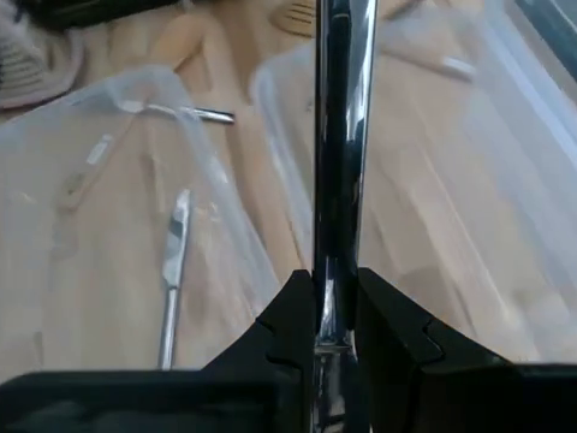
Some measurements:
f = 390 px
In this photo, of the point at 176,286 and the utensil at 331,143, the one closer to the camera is the utensil at 331,143.
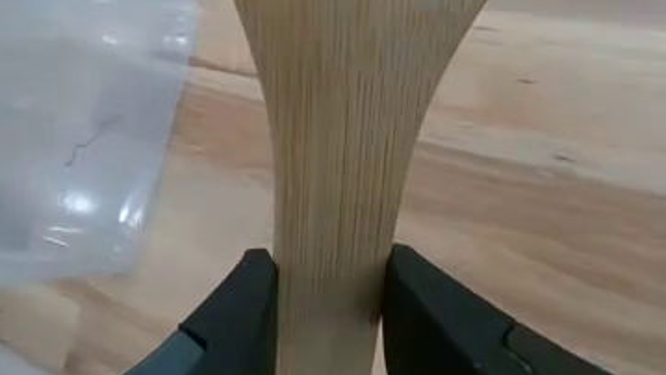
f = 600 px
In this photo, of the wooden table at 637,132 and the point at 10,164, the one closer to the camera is the wooden table at 637,132.
